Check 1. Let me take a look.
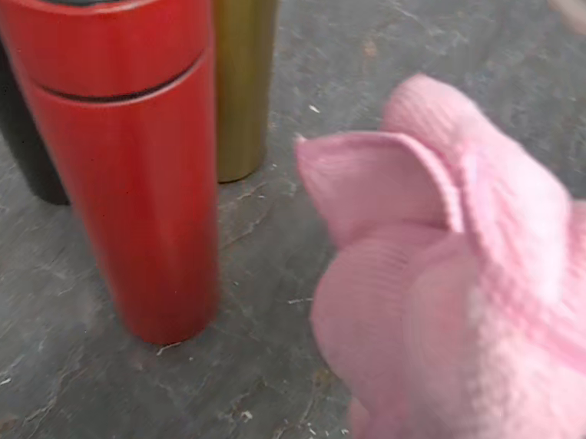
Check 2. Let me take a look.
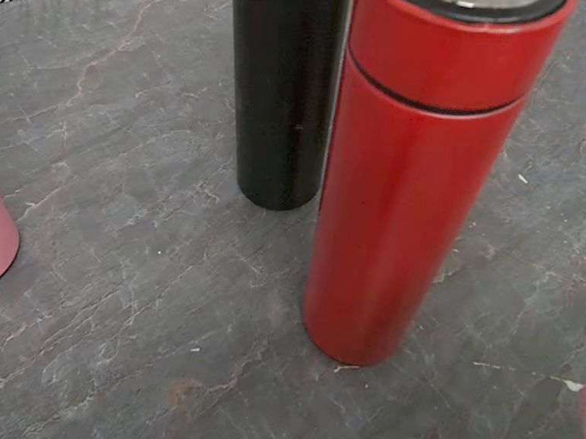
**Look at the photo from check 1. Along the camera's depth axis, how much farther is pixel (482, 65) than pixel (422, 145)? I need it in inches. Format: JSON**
{"value_in": 12.5}

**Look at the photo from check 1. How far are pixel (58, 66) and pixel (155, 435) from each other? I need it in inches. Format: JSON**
{"value_in": 8.2}

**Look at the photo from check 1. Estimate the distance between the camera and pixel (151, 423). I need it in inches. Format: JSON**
{"value_in": 11.0}

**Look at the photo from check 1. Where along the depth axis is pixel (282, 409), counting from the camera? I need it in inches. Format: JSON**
{"value_in": 11.5}

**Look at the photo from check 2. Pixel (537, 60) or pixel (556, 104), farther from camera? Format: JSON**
{"value": "pixel (556, 104)"}

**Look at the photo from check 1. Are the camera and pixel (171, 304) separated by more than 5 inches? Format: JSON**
{"value": true}

